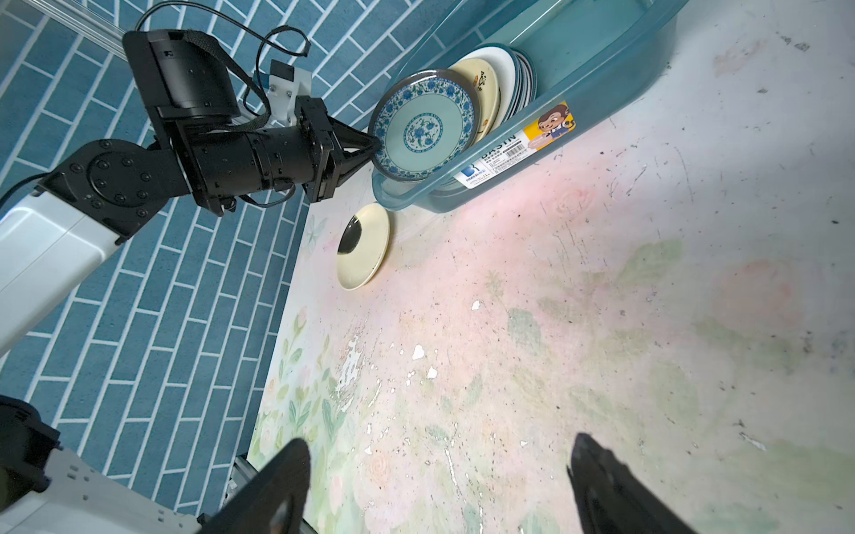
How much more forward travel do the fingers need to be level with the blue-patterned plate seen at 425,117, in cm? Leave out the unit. 35.6
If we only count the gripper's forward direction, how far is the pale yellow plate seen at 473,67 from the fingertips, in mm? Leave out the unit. 393
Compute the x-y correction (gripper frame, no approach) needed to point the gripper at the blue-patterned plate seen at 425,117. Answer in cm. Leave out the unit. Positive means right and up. -1.0, 8.5
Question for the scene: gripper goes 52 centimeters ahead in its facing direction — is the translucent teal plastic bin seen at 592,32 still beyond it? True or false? False
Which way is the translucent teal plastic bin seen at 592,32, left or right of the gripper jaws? right
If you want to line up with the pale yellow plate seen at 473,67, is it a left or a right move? right
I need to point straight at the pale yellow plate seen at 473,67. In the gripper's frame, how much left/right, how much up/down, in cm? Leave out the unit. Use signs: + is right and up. 5.1, 13.9
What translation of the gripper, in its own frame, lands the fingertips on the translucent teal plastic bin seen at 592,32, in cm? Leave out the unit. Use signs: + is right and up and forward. 18.0, 16.7, 36.0
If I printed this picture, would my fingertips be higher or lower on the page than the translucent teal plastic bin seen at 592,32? Lower
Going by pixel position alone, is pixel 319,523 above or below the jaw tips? Below
